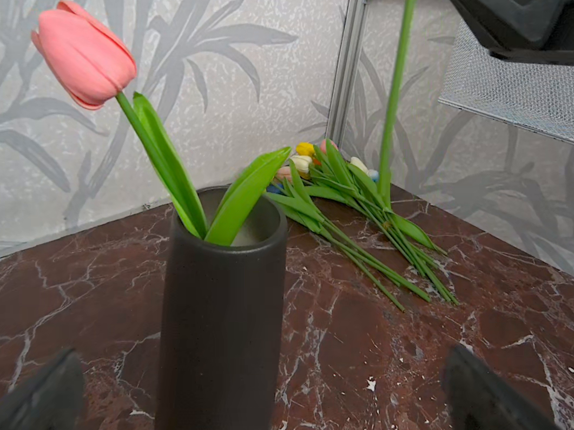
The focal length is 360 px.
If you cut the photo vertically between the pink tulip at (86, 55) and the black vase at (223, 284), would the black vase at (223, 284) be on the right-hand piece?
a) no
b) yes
b)

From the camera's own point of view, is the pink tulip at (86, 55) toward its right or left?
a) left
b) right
a)

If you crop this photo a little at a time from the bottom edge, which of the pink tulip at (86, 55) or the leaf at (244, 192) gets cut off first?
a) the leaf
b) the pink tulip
a)

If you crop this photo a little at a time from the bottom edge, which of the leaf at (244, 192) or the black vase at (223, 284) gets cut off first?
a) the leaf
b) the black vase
b)

